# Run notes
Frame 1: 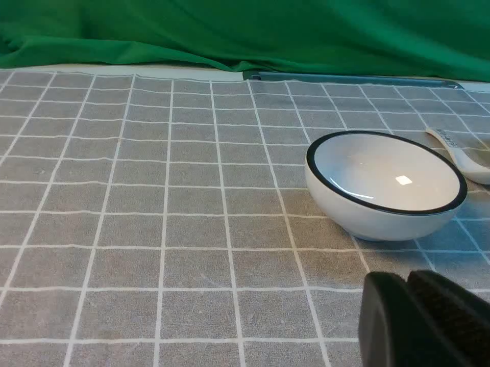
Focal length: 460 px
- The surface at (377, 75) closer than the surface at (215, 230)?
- nope
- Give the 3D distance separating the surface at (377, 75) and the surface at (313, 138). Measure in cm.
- 22.8 cm
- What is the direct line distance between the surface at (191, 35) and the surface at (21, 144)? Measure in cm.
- 28.4 cm
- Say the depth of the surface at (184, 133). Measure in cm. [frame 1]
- 47.1 cm
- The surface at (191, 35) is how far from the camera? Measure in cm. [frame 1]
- 61.1 cm
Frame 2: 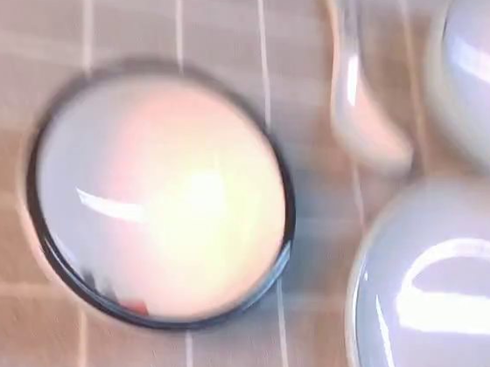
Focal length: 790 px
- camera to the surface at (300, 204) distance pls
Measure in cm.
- 39.4 cm
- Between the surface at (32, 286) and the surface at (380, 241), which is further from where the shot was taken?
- the surface at (380, 241)
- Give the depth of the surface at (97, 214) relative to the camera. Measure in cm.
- 30.9 cm
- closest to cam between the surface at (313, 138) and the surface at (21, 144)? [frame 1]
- the surface at (21, 144)
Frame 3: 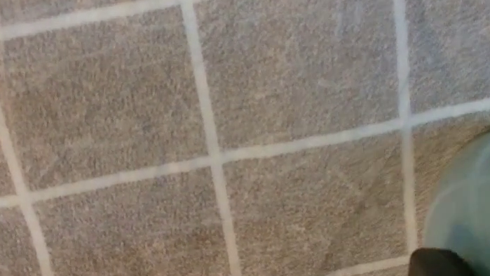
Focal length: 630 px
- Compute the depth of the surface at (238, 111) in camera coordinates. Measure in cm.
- 15.4 cm
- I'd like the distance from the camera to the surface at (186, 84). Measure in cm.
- 15.0 cm
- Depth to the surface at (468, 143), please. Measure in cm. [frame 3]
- 16.2 cm
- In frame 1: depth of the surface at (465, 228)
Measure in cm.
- 38.4 cm
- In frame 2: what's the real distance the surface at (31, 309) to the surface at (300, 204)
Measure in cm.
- 14.6 cm
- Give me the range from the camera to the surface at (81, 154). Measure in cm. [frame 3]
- 15.4 cm
